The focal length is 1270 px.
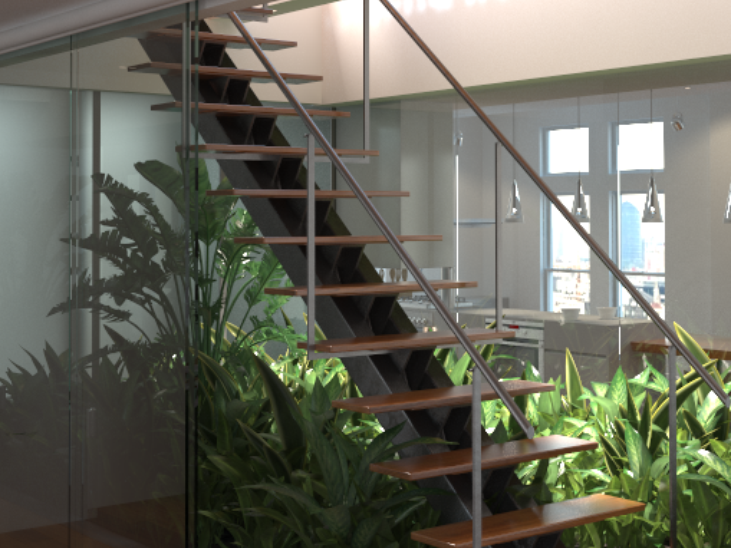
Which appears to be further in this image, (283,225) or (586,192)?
(586,192)

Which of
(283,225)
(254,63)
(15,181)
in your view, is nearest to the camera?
(283,225)

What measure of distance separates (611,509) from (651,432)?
0.73 m

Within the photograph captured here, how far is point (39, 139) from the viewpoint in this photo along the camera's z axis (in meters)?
5.17

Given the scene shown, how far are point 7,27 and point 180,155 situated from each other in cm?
140

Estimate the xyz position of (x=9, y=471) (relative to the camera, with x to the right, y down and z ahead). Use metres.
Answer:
(-1.46, 0.81, 5.48)

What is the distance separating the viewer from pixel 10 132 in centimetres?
542

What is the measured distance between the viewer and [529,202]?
6456 mm

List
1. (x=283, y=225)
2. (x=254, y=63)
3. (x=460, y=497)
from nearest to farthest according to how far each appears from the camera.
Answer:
(x=460, y=497)
(x=283, y=225)
(x=254, y=63)

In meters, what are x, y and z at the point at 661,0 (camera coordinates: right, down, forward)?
(1.31, -1.21, 5.50)

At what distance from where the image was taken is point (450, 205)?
6970 mm

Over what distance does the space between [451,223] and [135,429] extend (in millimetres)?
2874

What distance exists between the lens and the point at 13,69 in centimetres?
538

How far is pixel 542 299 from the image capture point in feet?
21.0

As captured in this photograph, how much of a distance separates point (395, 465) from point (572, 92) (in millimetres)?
2938

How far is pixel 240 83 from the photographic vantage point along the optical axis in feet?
17.1

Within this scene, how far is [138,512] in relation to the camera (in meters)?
4.51

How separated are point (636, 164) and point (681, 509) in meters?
2.15

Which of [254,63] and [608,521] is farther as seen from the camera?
[254,63]

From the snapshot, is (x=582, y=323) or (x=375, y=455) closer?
(x=375, y=455)

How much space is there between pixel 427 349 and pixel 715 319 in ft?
6.05

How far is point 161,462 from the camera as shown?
436 cm

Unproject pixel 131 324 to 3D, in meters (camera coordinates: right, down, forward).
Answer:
(-0.81, 0.17, 4.53)
